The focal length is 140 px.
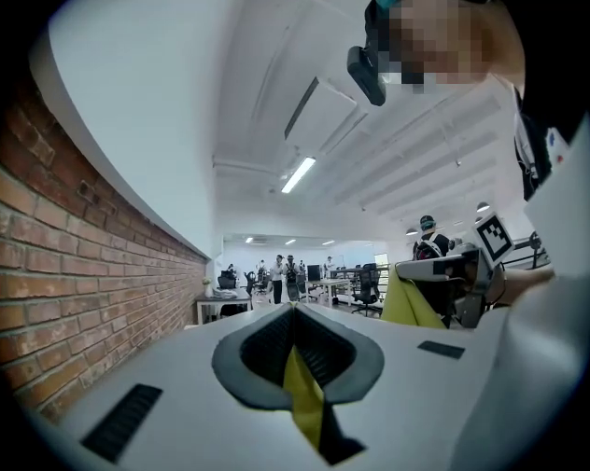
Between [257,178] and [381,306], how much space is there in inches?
161.58

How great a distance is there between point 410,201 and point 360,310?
4.64 meters

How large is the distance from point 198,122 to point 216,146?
4.117 feet

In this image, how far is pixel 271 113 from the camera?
5.447 ft

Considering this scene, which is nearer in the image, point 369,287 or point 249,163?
point 249,163

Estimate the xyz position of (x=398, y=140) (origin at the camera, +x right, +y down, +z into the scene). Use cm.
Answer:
(203.3, -187.2, 210.1)

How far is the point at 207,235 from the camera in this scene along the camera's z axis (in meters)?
2.22

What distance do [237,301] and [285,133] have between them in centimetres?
245.0

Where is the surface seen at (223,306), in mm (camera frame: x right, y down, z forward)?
(-1330, 1331, 2294)

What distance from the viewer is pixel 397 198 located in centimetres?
471.2

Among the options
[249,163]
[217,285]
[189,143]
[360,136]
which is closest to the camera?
[189,143]

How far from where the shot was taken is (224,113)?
4.736 ft

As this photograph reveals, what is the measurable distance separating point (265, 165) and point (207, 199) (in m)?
1.06

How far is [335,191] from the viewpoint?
438.5 cm

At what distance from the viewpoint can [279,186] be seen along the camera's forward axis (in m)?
3.11

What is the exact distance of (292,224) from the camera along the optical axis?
168.73 inches

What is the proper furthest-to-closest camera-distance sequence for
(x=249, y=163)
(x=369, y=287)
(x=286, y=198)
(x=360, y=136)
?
(x=286, y=198) → (x=369, y=287) → (x=360, y=136) → (x=249, y=163)

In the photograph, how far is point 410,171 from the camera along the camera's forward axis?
3.34 meters

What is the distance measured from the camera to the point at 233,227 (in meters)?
3.44

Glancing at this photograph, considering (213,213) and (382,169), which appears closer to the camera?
(213,213)

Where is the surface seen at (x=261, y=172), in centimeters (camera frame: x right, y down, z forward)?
(-56.3, -108.8, 224.9)

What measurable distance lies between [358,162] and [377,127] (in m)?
1.05

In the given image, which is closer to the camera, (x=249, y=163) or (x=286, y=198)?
(x=249, y=163)
